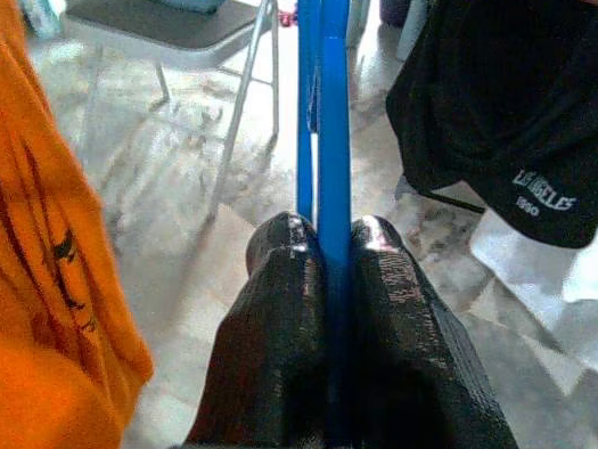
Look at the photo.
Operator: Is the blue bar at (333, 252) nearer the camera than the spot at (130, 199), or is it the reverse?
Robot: Should be the blue bar at (333, 252).
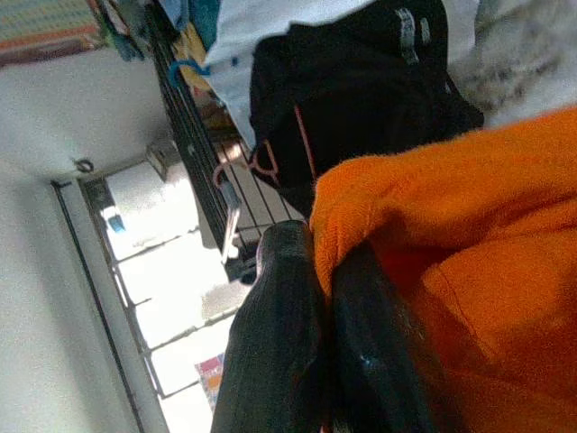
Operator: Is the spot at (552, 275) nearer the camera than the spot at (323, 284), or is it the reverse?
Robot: Should be the spot at (323, 284).
